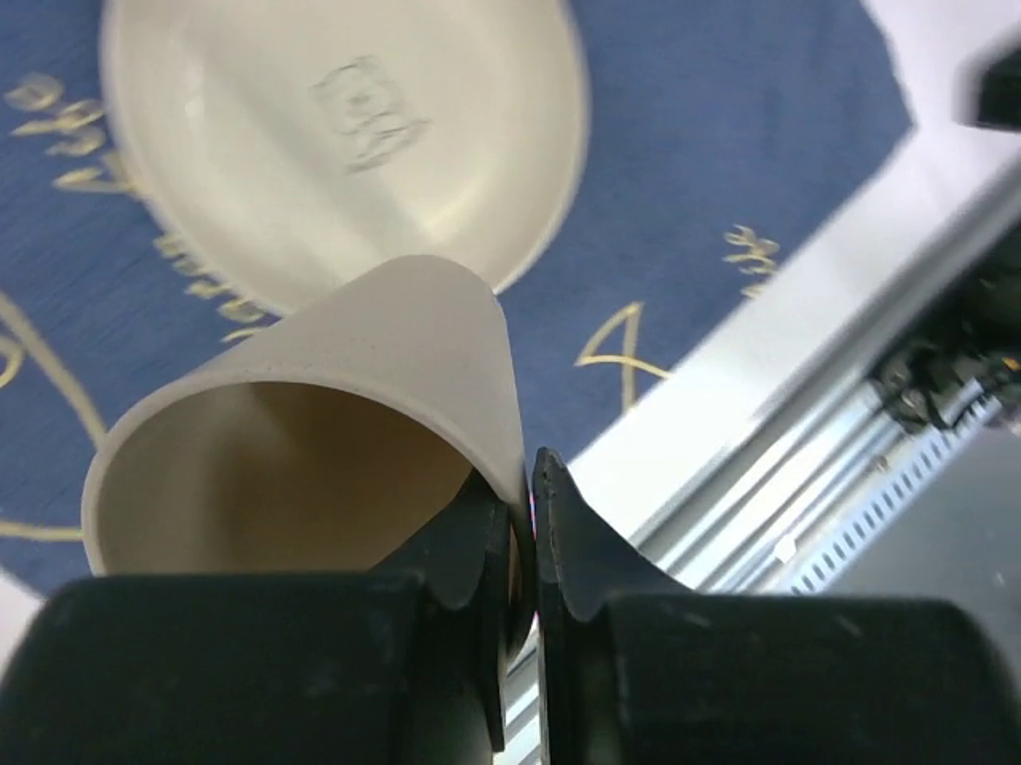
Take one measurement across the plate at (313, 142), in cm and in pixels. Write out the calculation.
True size ≈ 19.9 cm
Opposite edges: (125, 156), (584, 156)
Size in the image = 584 − 125 = 459 px
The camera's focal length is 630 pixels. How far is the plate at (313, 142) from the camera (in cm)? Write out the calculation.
Depth = focal length × true size / size in the image = 630 × 19.9 / 459 = 27.3 cm
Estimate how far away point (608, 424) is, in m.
0.37
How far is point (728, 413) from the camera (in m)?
0.40
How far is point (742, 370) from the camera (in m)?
0.40
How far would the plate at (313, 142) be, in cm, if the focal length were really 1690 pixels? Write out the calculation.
Depth = focal length × true size / size in the image = 1690 × 19.9 / 459 = 73.3 cm
